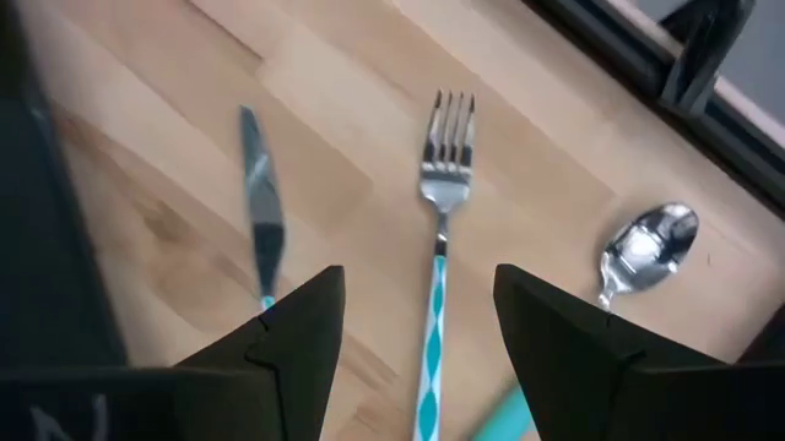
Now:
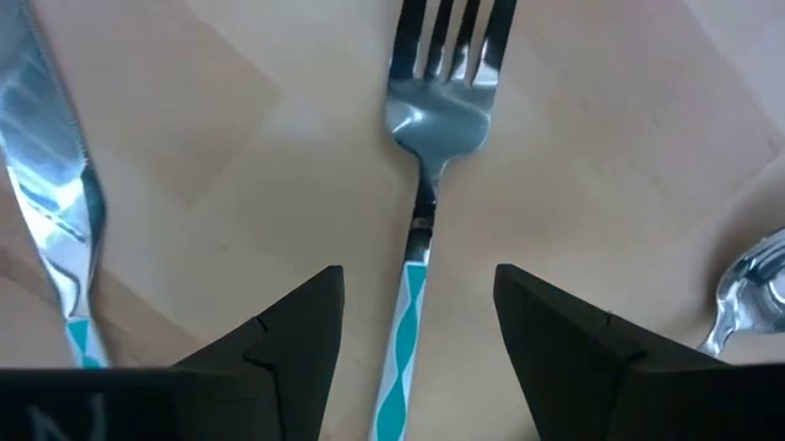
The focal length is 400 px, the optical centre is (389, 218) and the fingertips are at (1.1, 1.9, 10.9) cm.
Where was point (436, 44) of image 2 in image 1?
[442, 155]
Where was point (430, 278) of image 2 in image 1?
[449, 264]
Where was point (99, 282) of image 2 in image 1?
[276, 278]
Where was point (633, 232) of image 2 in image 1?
[549, 238]
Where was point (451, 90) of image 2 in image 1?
[451, 174]
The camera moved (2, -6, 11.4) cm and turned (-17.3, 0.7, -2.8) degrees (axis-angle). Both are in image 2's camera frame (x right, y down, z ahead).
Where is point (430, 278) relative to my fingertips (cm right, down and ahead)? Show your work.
Same point in image 1: (449, 264)
Lens distortion: small
Corrected for the turn = (449, 264) rotated by (17.3, -0.7, 2.8) degrees = (445, 145)
Shift in y = 145 - 278 = -133 px
Pixels from centre = 145 - 218 = -73 px
Depth = (focal length * move down - pixels from centre * move ahead) / shift = (400 * (-6) - (-73) * 11.4) / (-133) = (-2400 - (-832.2)) / (-133) = -1567.8 / (-133) = 11.8 cm
Right of the camera = (x - centre x) * depth / focal length = (430 - 389) * 11.8 / 400 = 1.2 cm
Down from the camera = (y - centre y) * depth / focal length = (278 - 218) * 11.8 / 400 = 1.8 cm
Offset = (right, down, depth) - fingertips = (1.2, 1.8, 11.8) - (1.1, 1.9, 10.9) = (0.1, -0.1, 0.9) cm
Would the fingertips close on that exact spot? maybe
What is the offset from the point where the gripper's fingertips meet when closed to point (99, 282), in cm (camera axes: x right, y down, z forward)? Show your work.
Same point in image 1: (276, 278)
Lens distortion: small
Corrected for the turn = (276, 278) rotated by (17.3, -0.7, 2.8) degrees = (271, 151)
Shift in x = 271 - 99 = 172 px
Pixels from centre = 271 - 389 = -118 px
Depth = (focal length * move right - pixels from centre * move ahead) / shift = (400 * 2 - (-118) * 11.4) / 172 = (800 - (-1345.2)) / 172 = 2145.2 / 172 = 12.5 cm
Right of the camera = (x - centre x) * depth / focal length = (99 - 389) * 12.5 / 400 = -9.1 cm
Down from the camera = (y - centre y) * depth / focal length = (282 - 218) * 12.5 / 400 = 2.0 cm
Offset = (right, down, depth) - fingertips = (-9.1, 2.0, 12.5) - (1.1, 1.9, 10.9) = (-10.2, 0.1, 1.6) cm
Would the fingertips close on that exact spot? no
